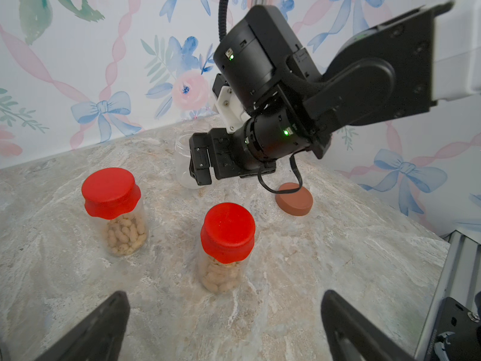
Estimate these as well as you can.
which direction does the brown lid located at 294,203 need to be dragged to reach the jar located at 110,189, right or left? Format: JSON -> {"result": "left"}
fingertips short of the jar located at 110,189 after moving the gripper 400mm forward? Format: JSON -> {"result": false}
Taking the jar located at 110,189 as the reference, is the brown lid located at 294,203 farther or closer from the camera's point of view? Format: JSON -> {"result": "farther"}
